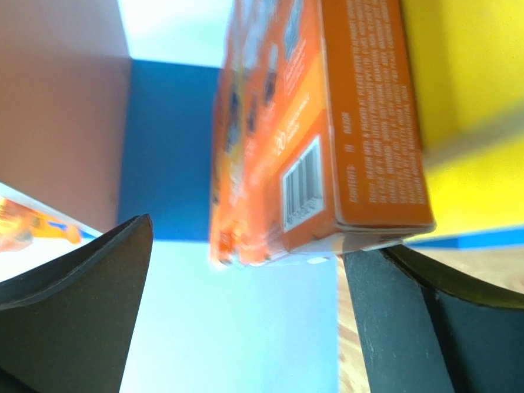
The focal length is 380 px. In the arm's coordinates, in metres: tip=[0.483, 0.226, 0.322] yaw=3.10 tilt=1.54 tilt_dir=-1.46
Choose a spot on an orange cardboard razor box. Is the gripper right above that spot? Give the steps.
Orange cardboard razor box: at (319, 195)
Where the gripper would land: (261, 224)
Gap right in the picture: about 0.058 m
Gap up in the picture: about -0.018 m (measured in the arm's xy plane; from this camera angle, the point appears above the landing spot)
Picture right, in the arm's axes = (cos(yaw), sin(yaw)) = (cos(3.10), sin(3.10)) = (-0.999, 0.042)
Picture up, in the arm's axes = (-sin(yaw), cos(yaw)) = (-0.042, -0.999)
Move = gap right * picture right + gap up * picture up = 0.058 * (-0.999, 0.042) + (-0.018) * (-0.042, -0.999) = (-0.057, 0.020) m
Goal = tip + move = (0.483, 0.226) + (-0.057, 0.020) = (0.426, 0.246) m
Length of the move = sqrt((-0.057)^2 + 0.020^2) = 0.060 m
Lined up (within 0.02 m)? 0.060 >= 0.02, so no
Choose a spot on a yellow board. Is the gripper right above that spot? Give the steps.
Yellow board: at (513, 29)
Where the gripper would land: (261, 224)
Gap right in the picture: about 0.098 m
Gap up in the picture: about -0.001 m
Picture right, in the arm's axes = (cos(yaw), sin(yaw)) = (cos(3.10), sin(3.10)) = (-0.999, 0.042)
Picture up, in the arm's axes = (-sin(yaw), cos(yaw)) = (-0.042, -0.999)
Move = gap right * picture right + gap up * picture up = 0.098 * (-0.999, 0.042) + (-0.001) * (-0.042, -0.999) = (-0.098, 0.005) m
Goal = tip + move = (0.483, 0.226) + (-0.098, 0.005) = (0.385, 0.231) m
Length of the move = sqrt((-0.098)^2 + 0.005^2) = 0.098 m
Lined up (within 0.02 m)? 0.098 >= 0.02, so no
